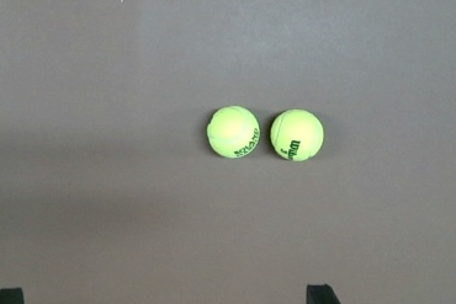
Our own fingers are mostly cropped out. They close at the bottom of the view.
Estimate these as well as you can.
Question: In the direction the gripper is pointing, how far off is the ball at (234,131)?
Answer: 0.429 metres from the fingertips.

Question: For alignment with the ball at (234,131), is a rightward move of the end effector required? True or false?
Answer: True.

